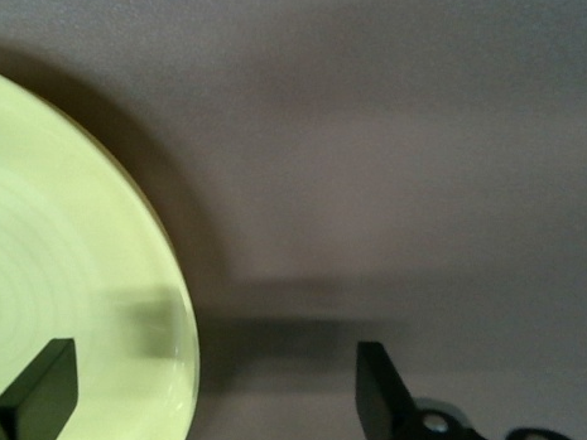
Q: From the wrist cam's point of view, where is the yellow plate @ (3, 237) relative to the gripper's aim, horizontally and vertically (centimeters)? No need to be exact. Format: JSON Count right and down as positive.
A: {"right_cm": -7, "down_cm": -4}
